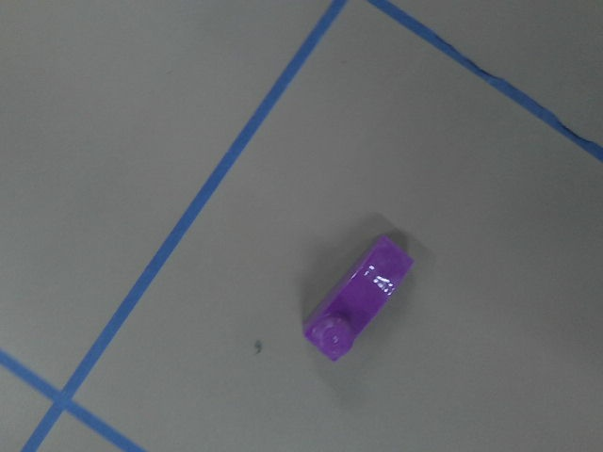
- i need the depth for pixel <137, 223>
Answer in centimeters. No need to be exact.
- Close to 35 centimeters.
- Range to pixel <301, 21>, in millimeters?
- Looks like 351 millimeters.
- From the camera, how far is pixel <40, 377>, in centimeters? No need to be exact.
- Roughly 34 centimeters from the viewpoint.
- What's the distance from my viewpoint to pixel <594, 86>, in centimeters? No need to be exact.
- I'd say 35 centimeters.
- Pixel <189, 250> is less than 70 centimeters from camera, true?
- Yes.
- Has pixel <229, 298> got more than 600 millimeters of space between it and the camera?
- No.
